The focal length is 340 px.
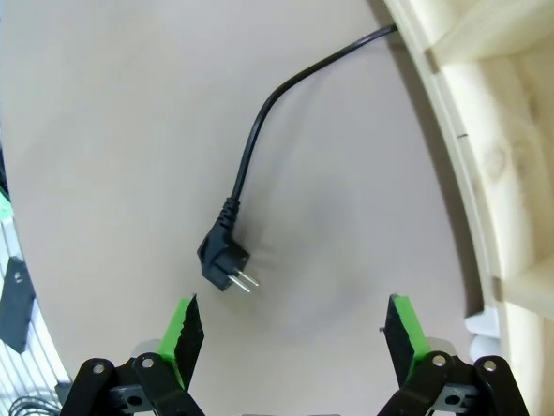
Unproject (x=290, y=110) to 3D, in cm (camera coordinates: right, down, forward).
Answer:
(1.1, -8.3, 27.9)

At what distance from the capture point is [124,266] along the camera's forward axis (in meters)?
0.272

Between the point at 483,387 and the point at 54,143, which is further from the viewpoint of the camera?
the point at 54,143

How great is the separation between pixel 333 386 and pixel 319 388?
0.043ft

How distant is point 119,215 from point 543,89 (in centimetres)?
38.5

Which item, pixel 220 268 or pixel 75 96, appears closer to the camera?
pixel 220 268

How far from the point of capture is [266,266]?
278 mm

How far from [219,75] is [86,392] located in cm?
26.2

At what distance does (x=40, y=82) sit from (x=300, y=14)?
0.877 feet

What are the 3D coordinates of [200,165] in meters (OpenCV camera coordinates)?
(-0.064, -0.035, 0.276)

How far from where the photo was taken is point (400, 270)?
0.924 ft

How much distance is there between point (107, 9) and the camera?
27.4 cm

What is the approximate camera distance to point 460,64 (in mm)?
214

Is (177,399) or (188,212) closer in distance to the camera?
(177,399)

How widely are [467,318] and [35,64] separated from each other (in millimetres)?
512

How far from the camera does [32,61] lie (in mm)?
270

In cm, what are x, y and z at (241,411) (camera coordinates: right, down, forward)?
(-3.4, 18.9, 27.6)

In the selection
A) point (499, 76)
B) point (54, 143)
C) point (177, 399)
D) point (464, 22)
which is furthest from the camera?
point (54, 143)

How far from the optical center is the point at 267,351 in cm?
27.7

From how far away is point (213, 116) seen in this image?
27.7 centimetres

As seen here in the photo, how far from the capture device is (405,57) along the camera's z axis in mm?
282

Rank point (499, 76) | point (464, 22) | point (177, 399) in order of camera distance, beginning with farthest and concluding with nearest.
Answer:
point (499, 76)
point (464, 22)
point (177, 399)

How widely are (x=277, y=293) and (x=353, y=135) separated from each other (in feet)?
0.487
